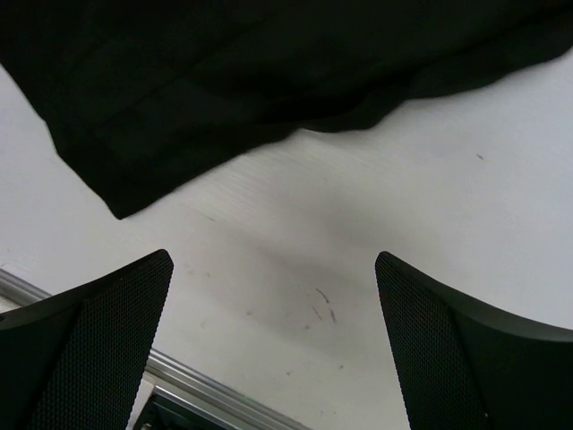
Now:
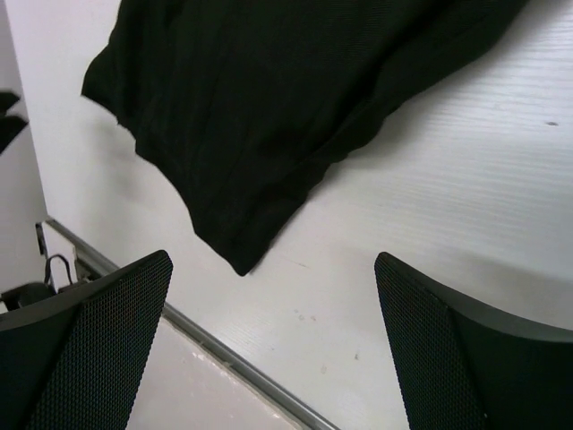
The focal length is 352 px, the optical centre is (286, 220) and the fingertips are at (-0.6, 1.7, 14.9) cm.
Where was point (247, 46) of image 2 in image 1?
out of view
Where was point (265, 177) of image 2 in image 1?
[208, 117]
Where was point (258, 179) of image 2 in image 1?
[196, 115]
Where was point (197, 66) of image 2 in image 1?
out of view
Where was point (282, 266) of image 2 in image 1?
[181, 216]
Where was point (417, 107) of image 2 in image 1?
[404, 111]
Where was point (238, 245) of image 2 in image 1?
[131, 183]
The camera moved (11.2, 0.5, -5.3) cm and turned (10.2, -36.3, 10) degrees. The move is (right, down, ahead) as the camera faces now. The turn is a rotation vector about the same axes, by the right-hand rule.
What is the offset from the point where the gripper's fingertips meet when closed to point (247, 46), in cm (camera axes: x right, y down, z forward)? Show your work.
In image 1: out of view, so can't triangulate
Depth by eye ≈ 25.2 cm
Right of the camera = (x − centre x) × depth / focal length = (247 − 286) × 25.2 / 352 = -2.8 cm
Down from the camera = (y − centre y) × depth / focal length = (46 − 220) × 25.2 / 352 = -12.5 cm
From the fingertips = (right, down, depth) − fingertips = (-2.8, -12.5, 25.2) − (-0.6, 1.7, 14.9) = (-2.2, -14.2, 10.3) cm
Would closing now pinch that exact spot? no
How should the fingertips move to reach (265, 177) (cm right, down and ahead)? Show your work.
In image 1: (208, 117)
Lens distortion: small
Without the rotation = (208, 117) rotated by (-10.2, 36.3, -10) degrees = (427, 175)
Disparity in x = 427 − 265 = 162 px
Pixels from centre = 427 − 286 = 141 px
Depth = (focal length × move right − pixels from centre × move ahead) / disparity = (352 × 11.2 − 141 × (-5.3)) / 162 = (3942.4 − (-747.3)) / 162 = 4689.7 / 162 = 28.9 cm
Right of the camera = (x − centre x) × depth / focal length = (265 − 286) × 28.9 / 352 = -1.7 cm
Down from the camera = (y − centre y) × depth / focal length = (177 − 220) × 28.9 / 352 = -3.5 cm
From the fingertips = (right, down, depth) − fingertips = (-1.7, -3.5, 28.9) − (-0.6, 1.7, 14.9) = (-1.1, -5.2, 14.0) cm
Would closing now pinch that exact spot? no
